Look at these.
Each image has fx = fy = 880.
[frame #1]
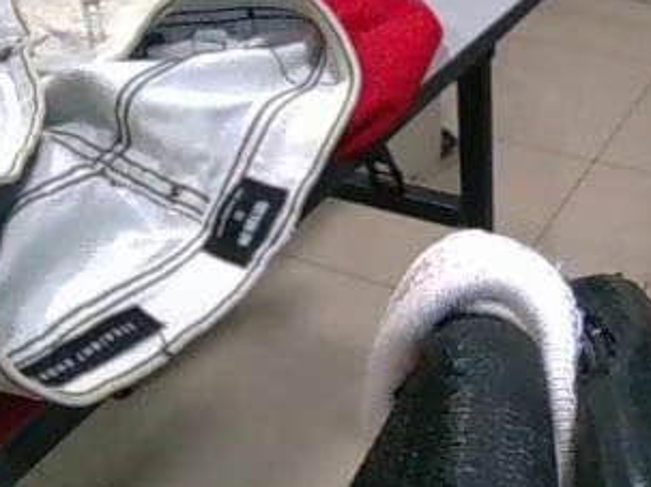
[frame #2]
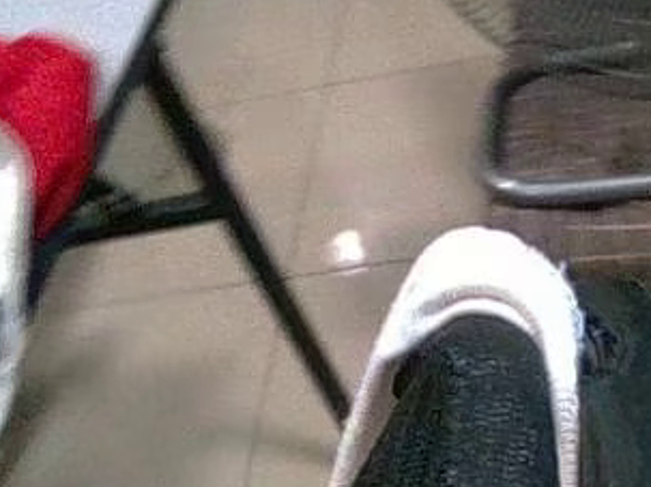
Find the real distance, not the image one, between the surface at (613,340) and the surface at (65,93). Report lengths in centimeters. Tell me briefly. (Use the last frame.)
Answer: Looks like 49.0 cm.
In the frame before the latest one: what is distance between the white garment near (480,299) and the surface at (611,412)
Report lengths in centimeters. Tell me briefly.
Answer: approx 1.9 cm
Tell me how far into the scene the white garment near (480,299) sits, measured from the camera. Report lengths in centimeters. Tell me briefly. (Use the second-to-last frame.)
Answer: Roughly 8.2 cm.
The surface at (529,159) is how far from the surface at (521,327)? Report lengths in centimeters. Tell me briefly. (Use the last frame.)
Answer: approx 79.7 cm
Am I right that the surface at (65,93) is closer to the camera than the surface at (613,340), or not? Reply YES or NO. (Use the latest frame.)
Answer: NO.
